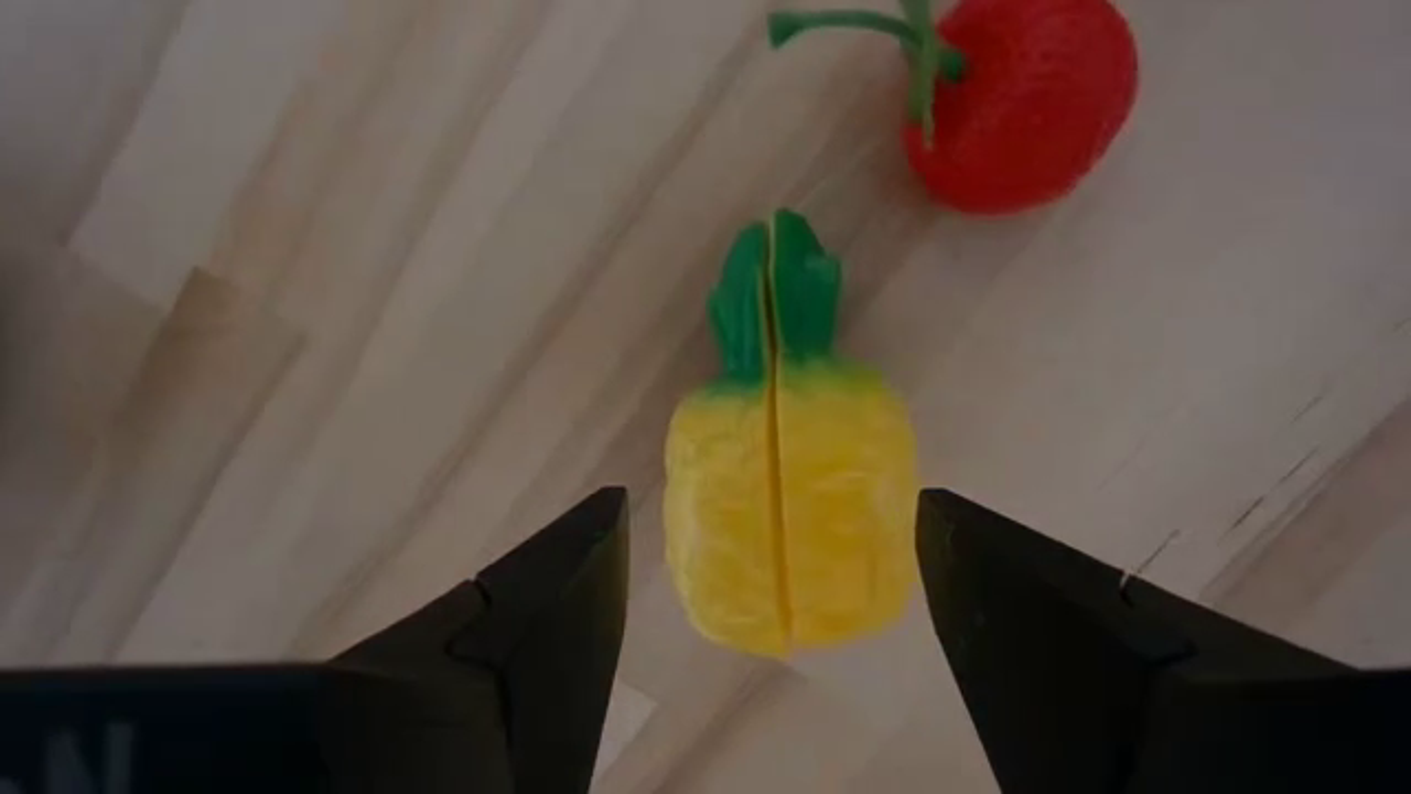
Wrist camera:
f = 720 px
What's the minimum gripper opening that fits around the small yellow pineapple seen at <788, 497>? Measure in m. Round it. ~0.04 m
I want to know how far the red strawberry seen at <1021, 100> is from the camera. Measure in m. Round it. ~0.11 m
